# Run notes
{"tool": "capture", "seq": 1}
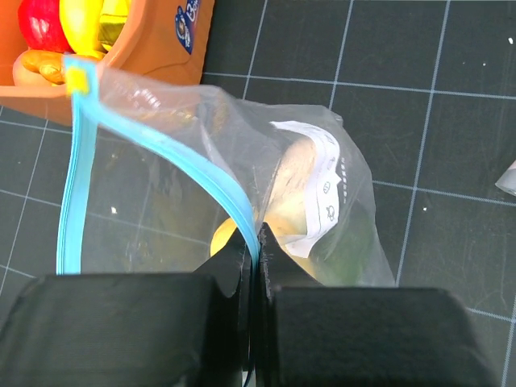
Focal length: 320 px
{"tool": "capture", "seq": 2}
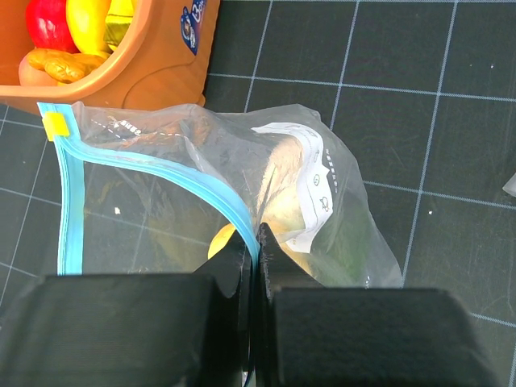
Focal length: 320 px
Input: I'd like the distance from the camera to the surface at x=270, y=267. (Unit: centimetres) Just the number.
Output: 8.9
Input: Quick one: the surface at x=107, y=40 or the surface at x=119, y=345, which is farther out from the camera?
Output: surface at x=107, y=40
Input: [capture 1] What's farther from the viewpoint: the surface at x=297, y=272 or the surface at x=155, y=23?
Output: surface at x=155, y=23
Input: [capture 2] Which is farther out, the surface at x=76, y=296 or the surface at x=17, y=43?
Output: surface at x=17, y=43
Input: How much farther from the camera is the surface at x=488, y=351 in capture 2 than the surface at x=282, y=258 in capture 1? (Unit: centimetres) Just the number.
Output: 19.2
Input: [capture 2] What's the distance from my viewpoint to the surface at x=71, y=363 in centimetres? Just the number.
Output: 2.9
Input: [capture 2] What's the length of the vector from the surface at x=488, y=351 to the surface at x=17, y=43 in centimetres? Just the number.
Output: 62.3
